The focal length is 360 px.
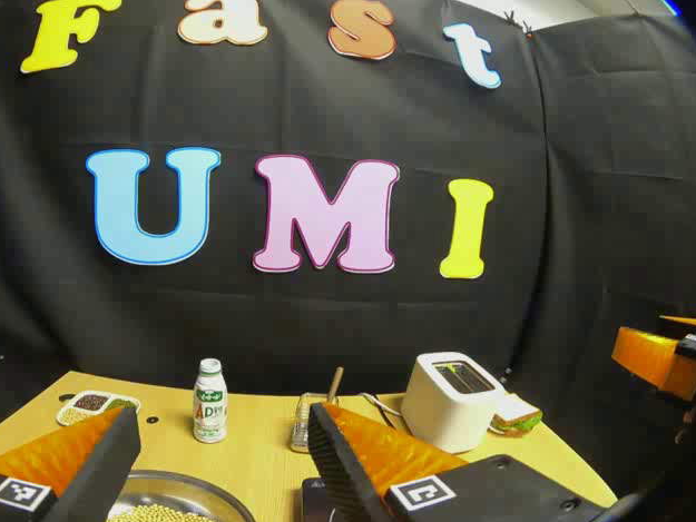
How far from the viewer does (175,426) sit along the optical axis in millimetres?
587

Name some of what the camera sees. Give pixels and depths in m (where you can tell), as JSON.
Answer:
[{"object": "divided dish", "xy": [95, 407]}, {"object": "toaster", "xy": [451, 399], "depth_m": 0.556}, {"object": "wooden table", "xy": [253, 473], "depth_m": 0.500}, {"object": "sandwich", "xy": [516, 415]}, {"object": "small bottle", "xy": [209, 401], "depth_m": 0.541}]

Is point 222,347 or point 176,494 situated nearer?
point 176,494

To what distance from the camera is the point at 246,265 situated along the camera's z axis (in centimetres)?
81.5

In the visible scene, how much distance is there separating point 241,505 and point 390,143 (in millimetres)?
913

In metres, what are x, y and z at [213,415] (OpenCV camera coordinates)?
(-0.216, 0.319, 0.549)

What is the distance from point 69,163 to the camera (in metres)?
0.63

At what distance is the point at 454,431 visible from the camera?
1.802 feet

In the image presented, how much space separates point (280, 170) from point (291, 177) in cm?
3.2

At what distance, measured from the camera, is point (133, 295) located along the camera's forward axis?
2.403 feet

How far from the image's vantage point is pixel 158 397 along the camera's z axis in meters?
0.68

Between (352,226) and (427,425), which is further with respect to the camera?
(352,226)

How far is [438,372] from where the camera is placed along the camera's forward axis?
2.130 ft

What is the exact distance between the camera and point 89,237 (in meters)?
0.68

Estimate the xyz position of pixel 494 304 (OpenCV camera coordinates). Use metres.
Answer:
(0.468, 0.149, 1.036)

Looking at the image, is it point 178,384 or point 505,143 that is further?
point 505,143

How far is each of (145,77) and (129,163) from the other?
0.26 metres

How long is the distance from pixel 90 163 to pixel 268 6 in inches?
27.38
